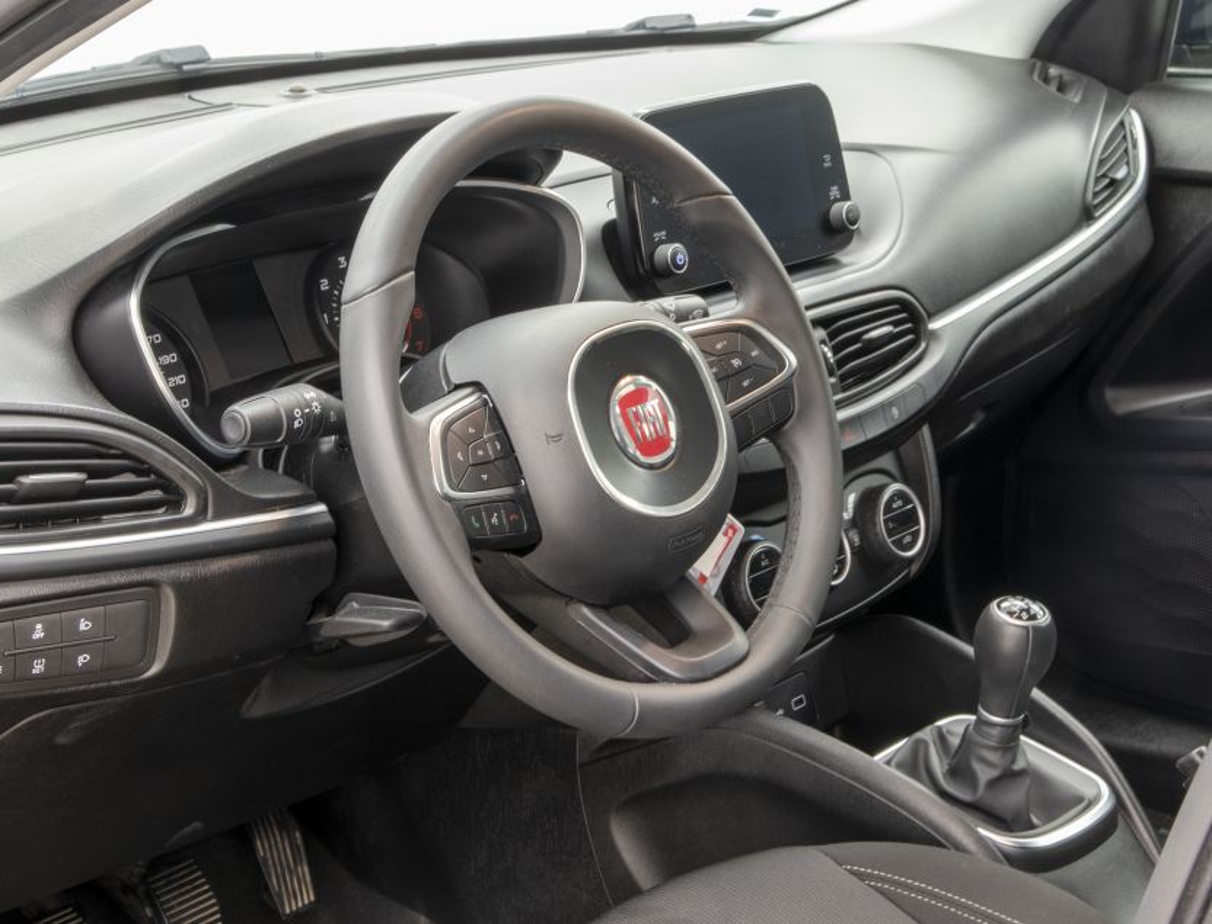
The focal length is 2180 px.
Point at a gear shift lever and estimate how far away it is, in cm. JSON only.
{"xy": [995, 719], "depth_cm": 156.7}
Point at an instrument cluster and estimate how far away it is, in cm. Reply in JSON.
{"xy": [294, 299], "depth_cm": 141.5}
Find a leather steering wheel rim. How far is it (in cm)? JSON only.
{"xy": [411, 456], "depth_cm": 116.2}
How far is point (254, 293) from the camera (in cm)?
139.2
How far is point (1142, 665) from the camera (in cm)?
198.2
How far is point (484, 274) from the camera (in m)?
1.499
